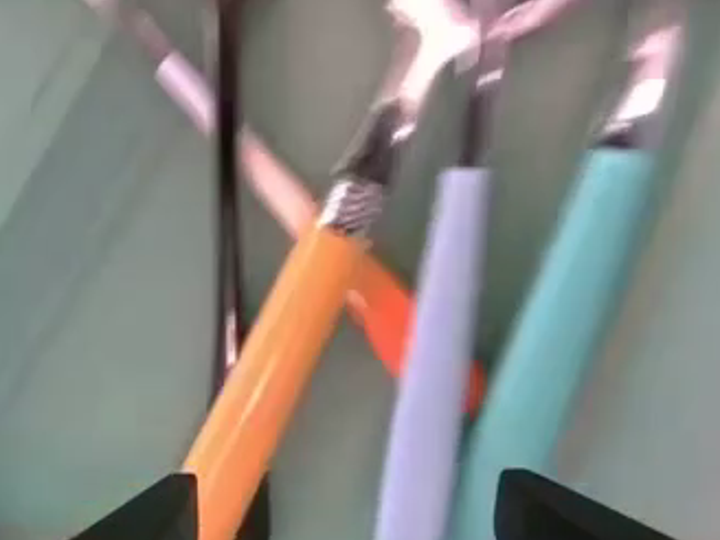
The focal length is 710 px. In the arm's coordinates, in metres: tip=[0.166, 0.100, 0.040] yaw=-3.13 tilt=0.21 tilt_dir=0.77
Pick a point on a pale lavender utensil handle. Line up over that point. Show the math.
Pale lavender utensil handle: at (424, 431)
Spot straight below the gripper: (367, 348)
Offset right in the picture ≈ 0.013 m
Offset up in the picture ≈ -0.010 m
Picture right, in the arm's axes = (cos(yaw), sin(yaw)) = (cos(-3.13), sin(-3.13)) = (-1.000, -0.012)
Picture up, in the arm's axes = (-sin(yaw), cos(yaw)) = (0.012, -1.000)
Move = offset right × picture right + offset up × picture up = 0.013 × (-1.000, -0.012) + (-0.010) × (0.012, -1.000) = (-0.013, 0.010) m
New position = tip + move = (0.166, 0.100) + (-0.013, 0.010) = (0.153, 0.110) m
Length of the move = √((-0.013)² + 0.010²) = 0.016 m
Lined up to begin with (within 0.02 m)? 0.016 < 0.02, so yes
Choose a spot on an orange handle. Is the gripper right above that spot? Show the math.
Orange handle: at (249, 413)
Spot straight below the gripper: (367, 348)
Offset right in the picture ≈ -0.024 m
Offset up in the picture ≈ -0.010 m
Picture right, in the arm's axes = (cos(yaw), sin(yaw)) = (cos(-3.13), sin(-3.13)) = (-1.000, -0.012)
Picture up, in the arm's axes = (-sin(yaw), cos(yaw)) = (0.012, -1.000)
Move = offset right × picture right + offset up × picture up = -0.024 × (-1.000, -0.012) + (-0.010) × (0.012, -1.000) = (0.024, 0.010) m
New position = tip + move = (0.166, 0.100) + (0.024, 0.010) = (0.190, 0.110) m
Length of the move = √(0.024² + 0.010²) = 0.026 m
Lined up (within 0.02 m)? 0.026 ≥ 0.02, so no
